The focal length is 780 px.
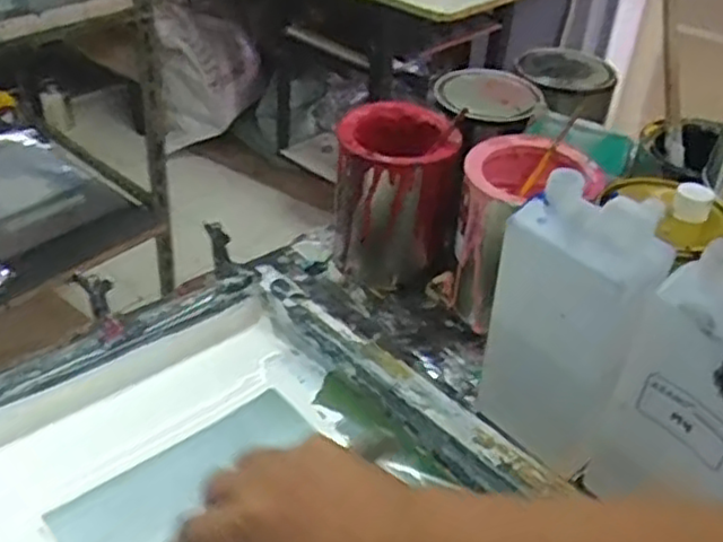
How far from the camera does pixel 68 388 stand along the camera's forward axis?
22.89 inches

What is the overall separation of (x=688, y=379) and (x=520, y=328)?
0.389 ft

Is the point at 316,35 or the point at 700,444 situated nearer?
the point at 700,444

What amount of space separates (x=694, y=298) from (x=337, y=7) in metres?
1.48

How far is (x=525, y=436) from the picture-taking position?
59.3cm

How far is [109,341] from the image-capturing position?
2.000 ft

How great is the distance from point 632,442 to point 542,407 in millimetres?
69

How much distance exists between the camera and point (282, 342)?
664 mm

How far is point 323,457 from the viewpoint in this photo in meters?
0.45

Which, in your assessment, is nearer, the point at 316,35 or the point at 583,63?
the point at 583,63

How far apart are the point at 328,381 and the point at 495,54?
1.51m

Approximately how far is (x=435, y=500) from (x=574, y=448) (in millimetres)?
195

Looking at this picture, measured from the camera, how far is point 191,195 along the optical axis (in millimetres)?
2389

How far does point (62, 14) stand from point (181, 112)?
54.33 inches

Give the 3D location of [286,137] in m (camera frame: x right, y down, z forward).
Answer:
(-0.213, -0.380, 2.209)

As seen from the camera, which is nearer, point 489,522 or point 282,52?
point 489,522

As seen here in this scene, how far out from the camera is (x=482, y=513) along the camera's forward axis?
390 mm

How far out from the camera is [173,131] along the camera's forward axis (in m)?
2.47

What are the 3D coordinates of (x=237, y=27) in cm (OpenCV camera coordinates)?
(-39.3, -77.4, 247.4)

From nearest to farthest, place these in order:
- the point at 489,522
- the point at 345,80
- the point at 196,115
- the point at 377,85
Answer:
1. the point at 489,522
2. the point at 377,85
3. the point at 345,80
4. the point at 196,115

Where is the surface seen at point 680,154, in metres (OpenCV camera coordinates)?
(0.287, -0.105, 0.700)

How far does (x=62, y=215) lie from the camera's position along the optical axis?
1452mm

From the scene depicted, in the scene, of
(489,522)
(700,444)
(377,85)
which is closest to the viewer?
(489,522)
